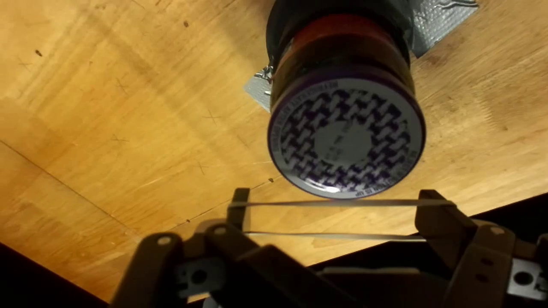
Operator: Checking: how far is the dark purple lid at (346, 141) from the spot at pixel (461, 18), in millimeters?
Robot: 155 millimeters
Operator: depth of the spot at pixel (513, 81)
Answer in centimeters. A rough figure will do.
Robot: 24 centimeters
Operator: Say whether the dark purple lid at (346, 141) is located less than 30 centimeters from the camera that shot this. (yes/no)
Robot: yes
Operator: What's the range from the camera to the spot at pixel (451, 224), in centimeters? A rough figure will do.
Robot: 13 centimeters
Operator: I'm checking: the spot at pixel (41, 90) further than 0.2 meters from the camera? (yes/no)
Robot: yes
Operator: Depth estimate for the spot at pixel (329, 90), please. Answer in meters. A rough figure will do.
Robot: 0.13 meters
